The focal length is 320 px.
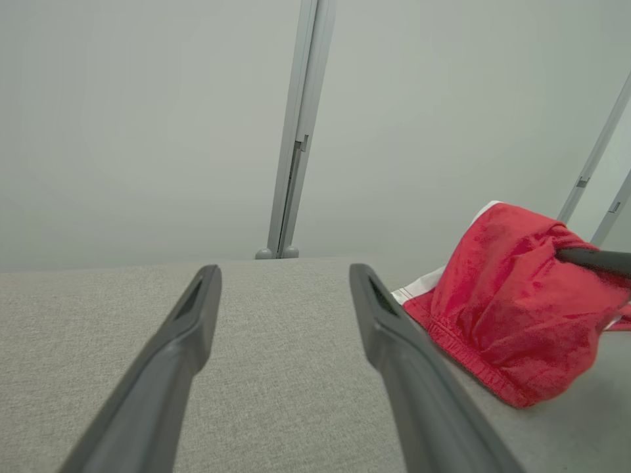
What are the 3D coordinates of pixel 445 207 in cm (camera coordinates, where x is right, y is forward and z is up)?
(37.3, 95.2, 8.2)

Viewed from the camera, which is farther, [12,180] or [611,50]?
[611,50]

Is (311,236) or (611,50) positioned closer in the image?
(311,236)

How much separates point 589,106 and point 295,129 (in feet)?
3.093

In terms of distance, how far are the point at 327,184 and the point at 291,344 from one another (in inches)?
21.10

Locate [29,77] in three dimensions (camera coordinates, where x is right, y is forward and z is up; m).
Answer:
(-0.433, 0.457, 0.243)

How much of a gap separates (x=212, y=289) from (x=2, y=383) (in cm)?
22.5

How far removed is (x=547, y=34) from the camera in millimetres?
830

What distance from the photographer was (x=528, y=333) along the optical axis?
0.256 metres

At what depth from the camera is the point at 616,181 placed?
3.499ft

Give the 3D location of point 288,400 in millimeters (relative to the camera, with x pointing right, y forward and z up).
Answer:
(-19, 226, -118)

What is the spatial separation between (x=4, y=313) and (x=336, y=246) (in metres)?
0.688

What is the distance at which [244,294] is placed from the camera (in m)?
0.346

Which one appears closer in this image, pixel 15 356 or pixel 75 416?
pixel 75 416

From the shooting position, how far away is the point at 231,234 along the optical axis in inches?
27.84

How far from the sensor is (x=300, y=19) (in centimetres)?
59.2

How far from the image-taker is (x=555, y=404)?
0.278 m

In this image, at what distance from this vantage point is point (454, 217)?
0.982m

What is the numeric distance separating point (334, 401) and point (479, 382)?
13.8cm

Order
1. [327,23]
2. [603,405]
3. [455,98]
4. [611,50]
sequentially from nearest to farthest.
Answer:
[603,405] → [327,23] → [455,98] → [611,50]

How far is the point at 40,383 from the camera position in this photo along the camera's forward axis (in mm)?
200

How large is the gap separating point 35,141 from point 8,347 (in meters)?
0.423

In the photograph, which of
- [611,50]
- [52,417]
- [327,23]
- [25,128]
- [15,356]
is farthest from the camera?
[611,50]
